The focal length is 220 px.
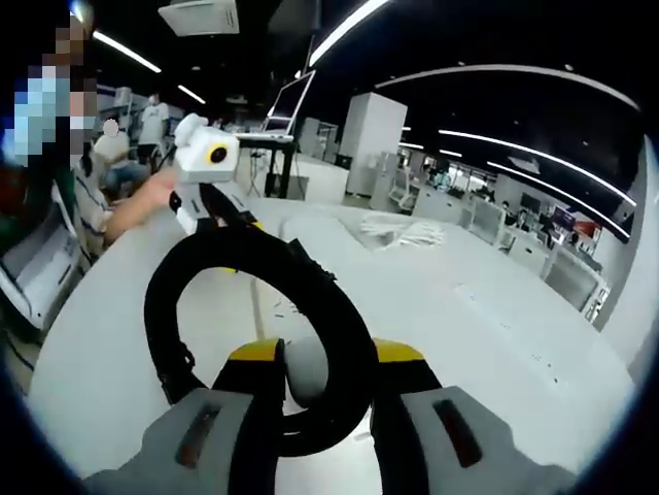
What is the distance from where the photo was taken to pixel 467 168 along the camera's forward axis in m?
4.212

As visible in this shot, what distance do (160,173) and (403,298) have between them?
1.311 ft

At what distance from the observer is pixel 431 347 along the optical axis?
21.0 cm

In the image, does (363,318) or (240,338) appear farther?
(363,318)

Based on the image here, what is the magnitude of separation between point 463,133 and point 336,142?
3155 millimetres

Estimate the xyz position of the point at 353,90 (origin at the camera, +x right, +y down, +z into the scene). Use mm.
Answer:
(591, -3599, 4064)

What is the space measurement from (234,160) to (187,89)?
6005 mm

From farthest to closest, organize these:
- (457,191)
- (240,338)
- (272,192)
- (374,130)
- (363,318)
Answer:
(374,130) → (457,191) → (272,192) → (363,318) → (240,338)

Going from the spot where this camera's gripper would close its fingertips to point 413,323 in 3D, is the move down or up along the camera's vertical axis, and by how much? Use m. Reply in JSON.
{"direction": "down", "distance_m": 0.042}

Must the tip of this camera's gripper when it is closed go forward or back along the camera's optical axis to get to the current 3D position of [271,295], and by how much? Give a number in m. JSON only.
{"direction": "forward", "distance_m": 0.117}

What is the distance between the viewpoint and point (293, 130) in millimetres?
598

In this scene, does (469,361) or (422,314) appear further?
(422,314)

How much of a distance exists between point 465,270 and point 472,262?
9.0 centimetres

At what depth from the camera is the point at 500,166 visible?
3479 millimetres

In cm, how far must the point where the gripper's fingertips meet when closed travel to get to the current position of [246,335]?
10.6

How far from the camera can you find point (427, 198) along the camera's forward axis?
2680mm

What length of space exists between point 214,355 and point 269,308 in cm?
8.5

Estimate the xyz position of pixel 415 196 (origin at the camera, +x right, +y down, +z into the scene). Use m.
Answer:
(1.276, -0.723, 2.940)

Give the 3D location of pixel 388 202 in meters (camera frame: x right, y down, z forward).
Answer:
(1.006, -0.719, 3.465)

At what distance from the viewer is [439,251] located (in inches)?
19.65

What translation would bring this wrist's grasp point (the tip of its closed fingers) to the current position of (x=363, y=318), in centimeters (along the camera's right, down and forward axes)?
(3.1, 2.9, 11.5)

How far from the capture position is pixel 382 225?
46.4 cm

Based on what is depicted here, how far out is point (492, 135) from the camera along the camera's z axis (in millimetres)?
3207

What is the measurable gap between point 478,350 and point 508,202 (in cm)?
502.6

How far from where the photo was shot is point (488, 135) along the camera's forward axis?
3283 millimetres

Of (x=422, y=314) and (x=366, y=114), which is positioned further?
(x=366, y=114)

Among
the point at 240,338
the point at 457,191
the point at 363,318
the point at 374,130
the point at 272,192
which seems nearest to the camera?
the point at 240,338
